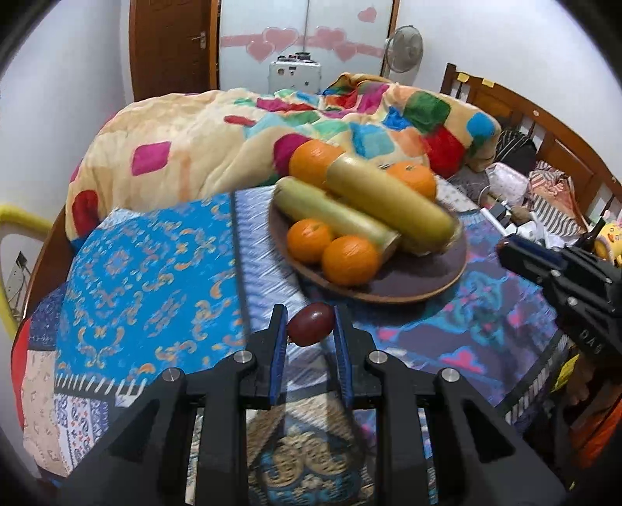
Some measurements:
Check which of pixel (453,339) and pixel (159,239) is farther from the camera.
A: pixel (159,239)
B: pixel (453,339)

A

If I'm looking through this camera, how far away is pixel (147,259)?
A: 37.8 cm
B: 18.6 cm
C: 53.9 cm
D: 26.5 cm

B

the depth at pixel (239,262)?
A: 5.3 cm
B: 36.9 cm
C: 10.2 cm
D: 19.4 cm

D

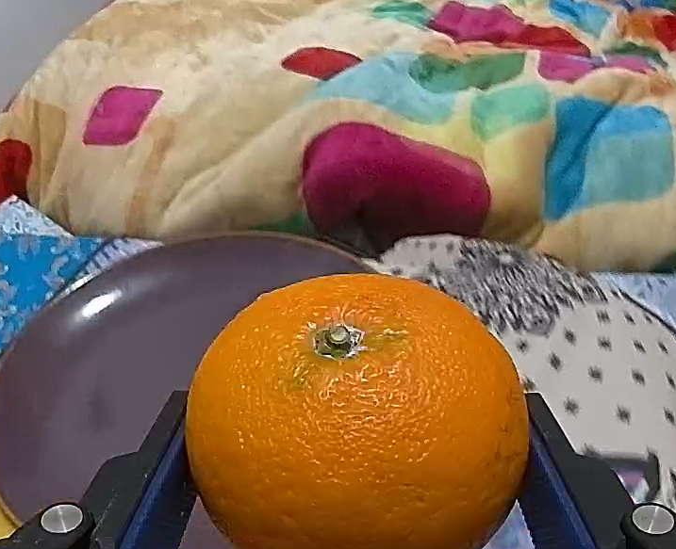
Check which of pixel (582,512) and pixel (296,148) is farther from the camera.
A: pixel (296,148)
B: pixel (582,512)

A

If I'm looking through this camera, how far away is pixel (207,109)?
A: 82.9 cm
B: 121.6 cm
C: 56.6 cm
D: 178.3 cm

C

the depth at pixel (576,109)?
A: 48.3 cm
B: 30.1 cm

A

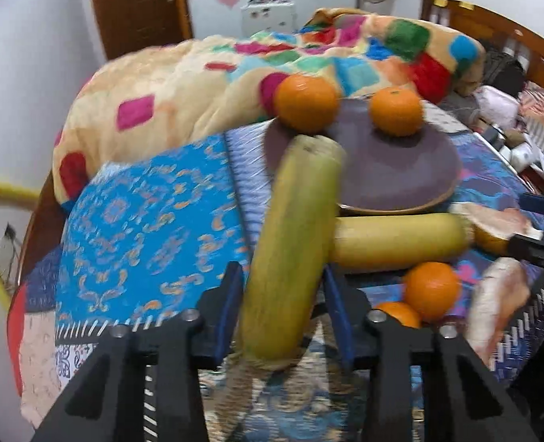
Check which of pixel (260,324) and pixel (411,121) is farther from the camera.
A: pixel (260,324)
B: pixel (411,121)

B

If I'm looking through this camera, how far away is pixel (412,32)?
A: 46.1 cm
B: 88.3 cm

A

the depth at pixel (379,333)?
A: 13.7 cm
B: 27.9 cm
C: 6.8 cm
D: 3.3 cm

C

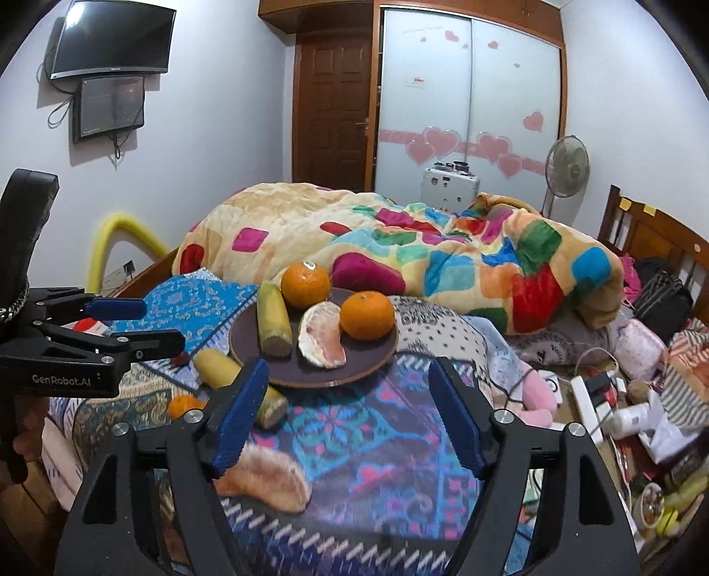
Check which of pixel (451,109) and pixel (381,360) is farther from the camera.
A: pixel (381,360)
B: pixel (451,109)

B

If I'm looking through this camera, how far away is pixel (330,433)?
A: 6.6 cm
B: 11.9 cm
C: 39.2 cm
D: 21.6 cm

D

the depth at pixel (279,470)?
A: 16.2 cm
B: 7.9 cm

A

